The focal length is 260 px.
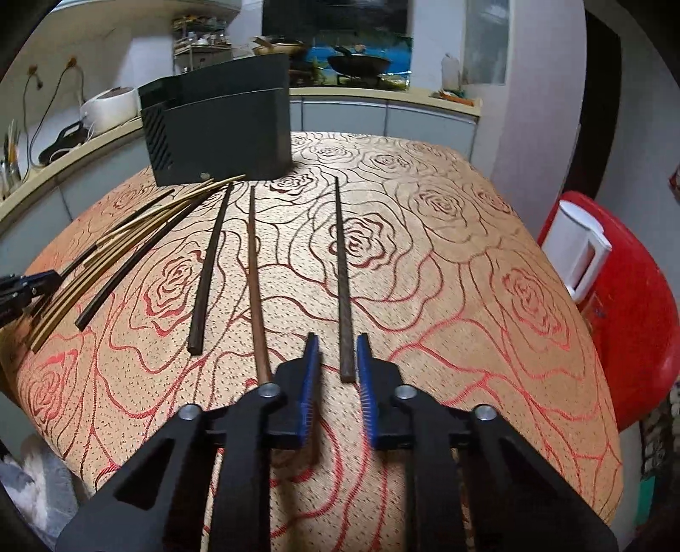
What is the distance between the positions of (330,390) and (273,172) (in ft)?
0.866

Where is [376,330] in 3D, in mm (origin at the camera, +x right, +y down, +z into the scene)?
(21, 28, 140)

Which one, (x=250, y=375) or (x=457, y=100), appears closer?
(x=250, y=375)

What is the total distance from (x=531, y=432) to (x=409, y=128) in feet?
3.652

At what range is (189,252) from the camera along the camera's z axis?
0.616 ft

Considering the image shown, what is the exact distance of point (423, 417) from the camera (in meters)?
0.067

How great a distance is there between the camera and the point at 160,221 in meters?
0.221

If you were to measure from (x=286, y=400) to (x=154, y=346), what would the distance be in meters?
0.102

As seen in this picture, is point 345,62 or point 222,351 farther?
point 345,62

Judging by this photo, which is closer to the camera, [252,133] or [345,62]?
[252,133]

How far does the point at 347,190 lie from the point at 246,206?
0.109 meters

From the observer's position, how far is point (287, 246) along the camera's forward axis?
0.195m

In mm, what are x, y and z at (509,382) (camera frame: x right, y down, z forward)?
(94, 57, 112)

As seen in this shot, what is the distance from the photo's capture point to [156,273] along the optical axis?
0.168 m

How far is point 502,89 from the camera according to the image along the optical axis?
0.567m

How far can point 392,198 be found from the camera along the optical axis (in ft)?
0.861

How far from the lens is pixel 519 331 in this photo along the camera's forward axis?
5.43 inches
